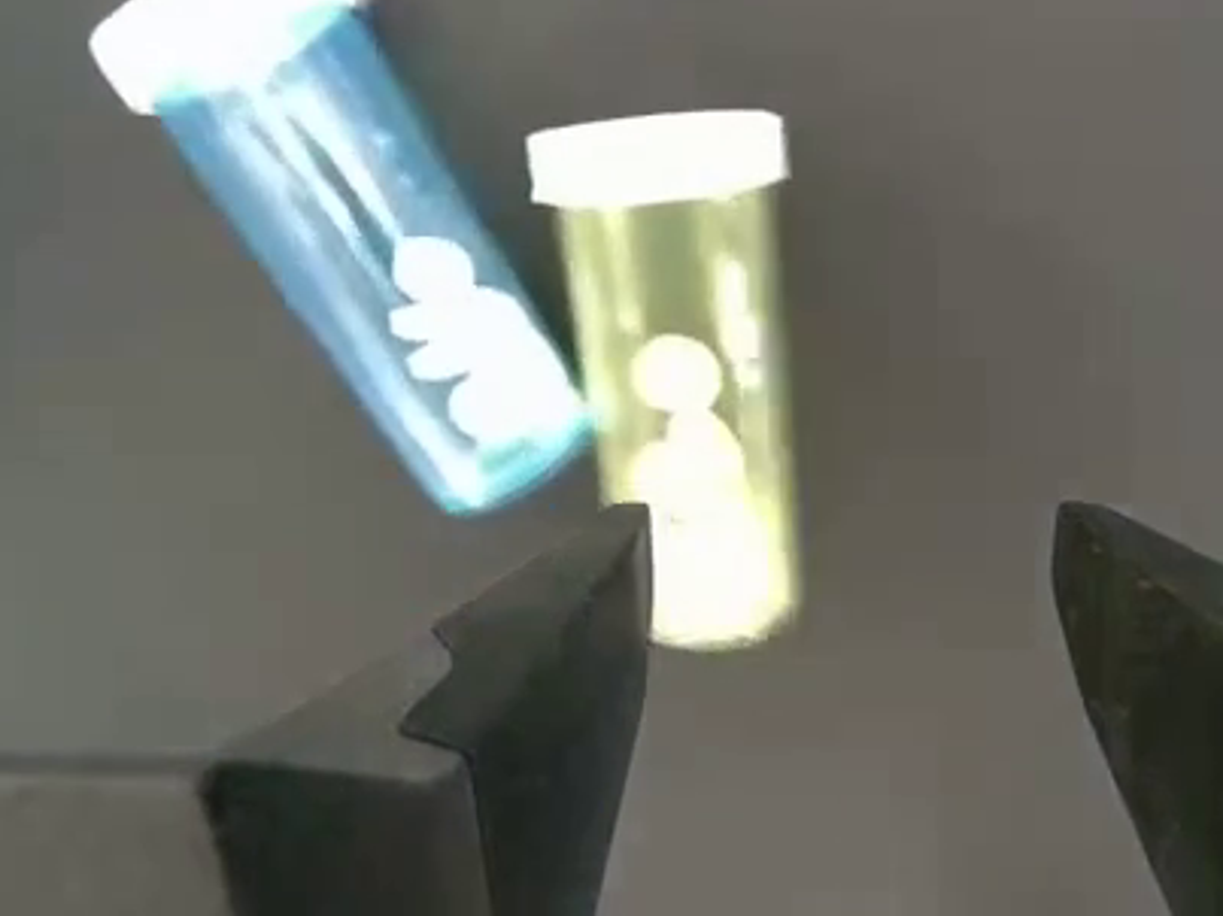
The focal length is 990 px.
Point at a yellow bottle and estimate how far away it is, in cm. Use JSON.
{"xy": [660, 183], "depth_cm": 11.0}
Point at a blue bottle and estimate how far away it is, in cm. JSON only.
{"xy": [235, 53], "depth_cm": 10.5}
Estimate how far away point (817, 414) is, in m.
0.141
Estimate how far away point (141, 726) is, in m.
0.148
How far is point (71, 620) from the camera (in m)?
0.142
